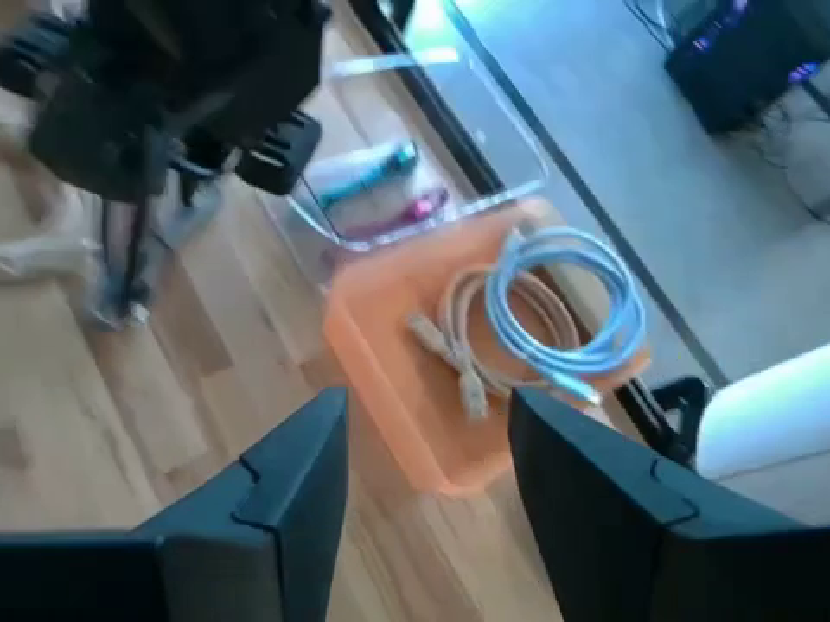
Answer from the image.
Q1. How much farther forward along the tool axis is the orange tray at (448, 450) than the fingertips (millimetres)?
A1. 304 mm

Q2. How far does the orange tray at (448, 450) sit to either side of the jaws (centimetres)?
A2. 4.2 cm right

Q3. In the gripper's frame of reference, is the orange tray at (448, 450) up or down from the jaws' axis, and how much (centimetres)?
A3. 21.9 cm down

